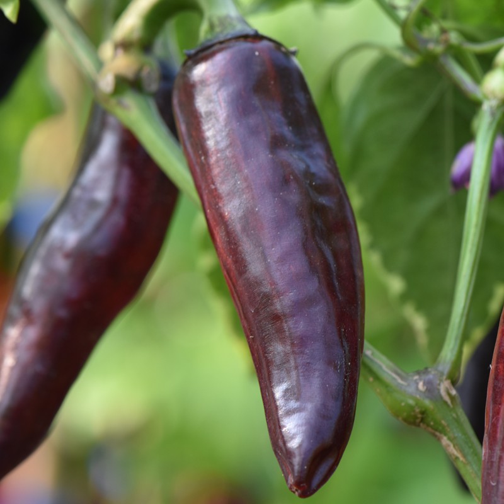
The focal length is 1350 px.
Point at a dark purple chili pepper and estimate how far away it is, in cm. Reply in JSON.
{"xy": [280, 243], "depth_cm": 23.9}
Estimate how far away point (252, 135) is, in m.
0.25
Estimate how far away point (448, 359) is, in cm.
24.8
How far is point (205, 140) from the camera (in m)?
0.25
